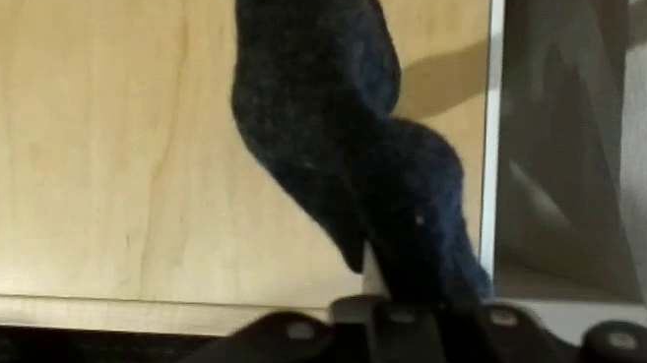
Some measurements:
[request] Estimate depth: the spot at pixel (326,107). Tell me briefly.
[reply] 13.7 cm, roughly.
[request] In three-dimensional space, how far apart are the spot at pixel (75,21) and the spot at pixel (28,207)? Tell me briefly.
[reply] That's roughly 11.8 cm.
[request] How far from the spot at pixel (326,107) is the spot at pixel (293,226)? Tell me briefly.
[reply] approx 29.8 cm
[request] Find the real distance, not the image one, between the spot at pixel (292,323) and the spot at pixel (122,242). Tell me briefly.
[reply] Approximately 33.8 cm.
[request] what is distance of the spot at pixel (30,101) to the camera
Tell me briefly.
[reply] 43.9 cm from the camera.
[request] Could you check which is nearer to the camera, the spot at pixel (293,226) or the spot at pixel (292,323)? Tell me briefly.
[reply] The spot at pixel (292,323) is nearer.
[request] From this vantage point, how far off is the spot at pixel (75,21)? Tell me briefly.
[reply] I'd estimate 43.9 cm.
